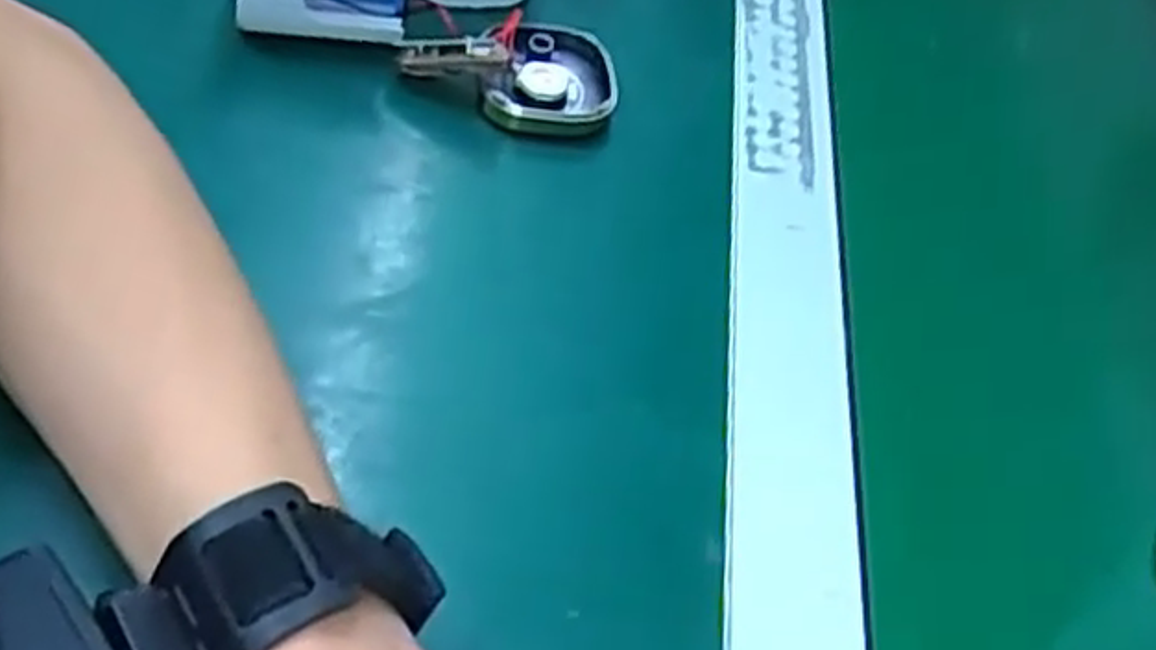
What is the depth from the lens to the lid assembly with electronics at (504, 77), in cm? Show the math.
Edges: (402, 42), (616, 108)
Real size parallel to the image plane ≈ 8.8 cm
Size in pixels = √((616 − 402)² + (108 − 42)²) = 224 px
Focal length ≈ 1230 px
Depth = focal length × real size / size in pixels = 1230 × 8.8 / 224 = 48.3 cm
